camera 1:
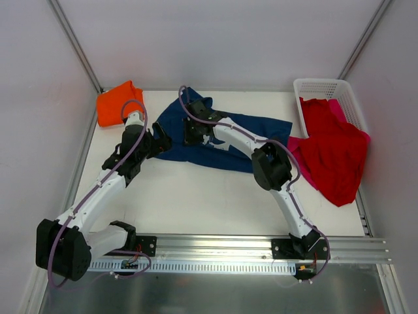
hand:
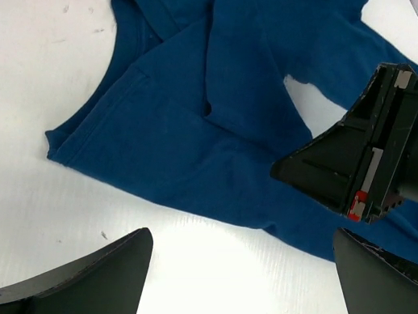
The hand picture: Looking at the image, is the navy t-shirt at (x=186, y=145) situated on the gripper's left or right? Left.
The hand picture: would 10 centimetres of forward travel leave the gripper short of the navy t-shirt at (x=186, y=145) Yes.
